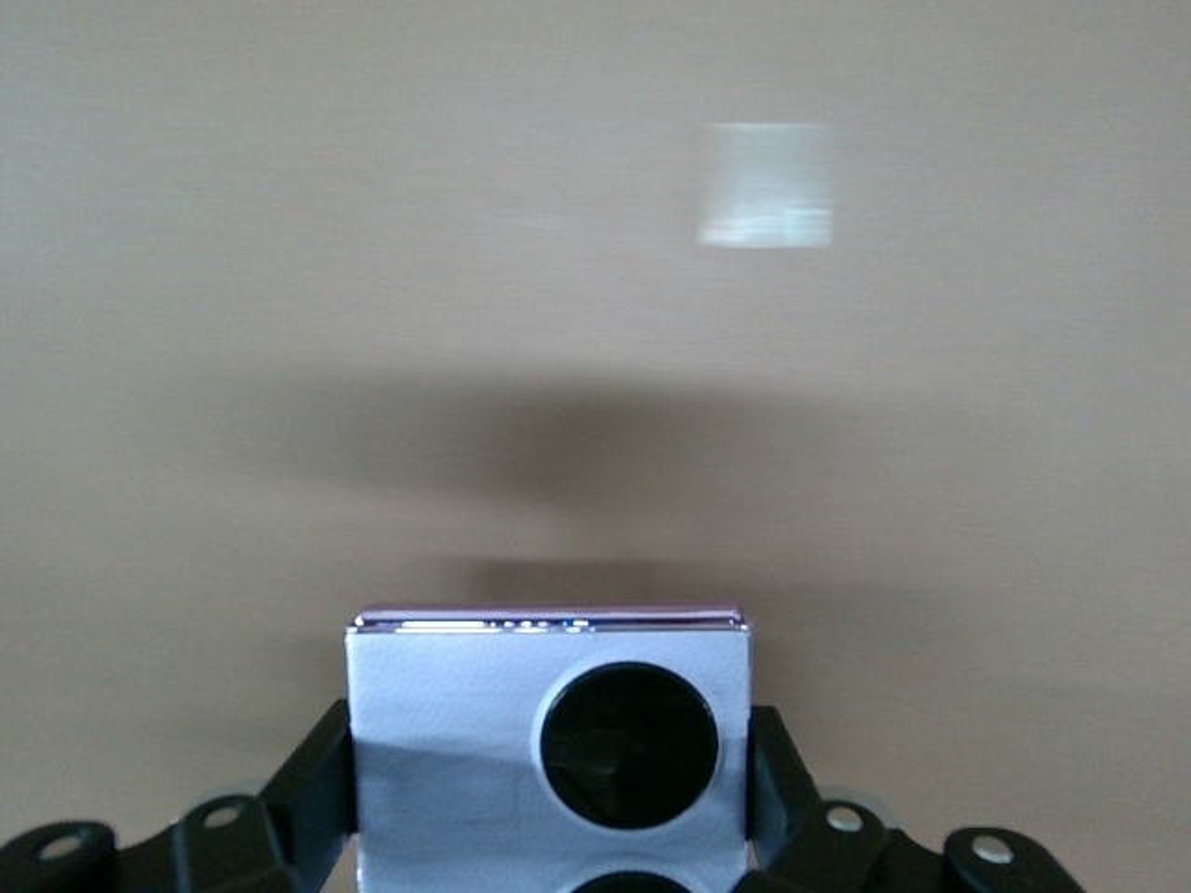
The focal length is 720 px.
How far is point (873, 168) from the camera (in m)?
0.18
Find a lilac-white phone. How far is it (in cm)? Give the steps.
Location: (551, 719)
Edge pixels: (356, 748), (745, 748)
Size in pixels = 745 - 356 = 389 px
True size ~ 7.1 cm
Depth = focal length * true size / size in pixels = 720 * 7.1 / 389 = 13.1 cm
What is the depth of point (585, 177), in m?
0.18
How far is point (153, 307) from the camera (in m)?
0.19
